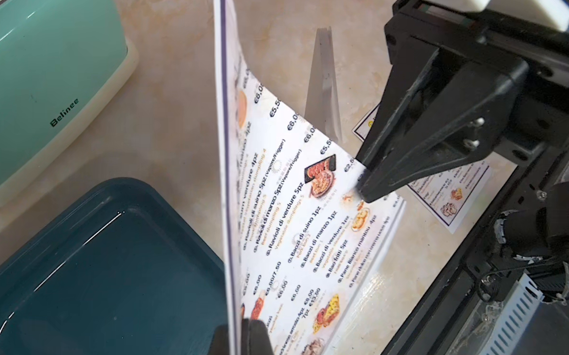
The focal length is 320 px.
Of the point at (298, 156) and the dark teal tray near (81, 310), the one sitting further away is the dark teal tray near (81, 310).
The estimated depth of the point at (455, 75) from the camera is 17 centimeters.
The scene depth at the point at (532, 3) is 15 centimeters.
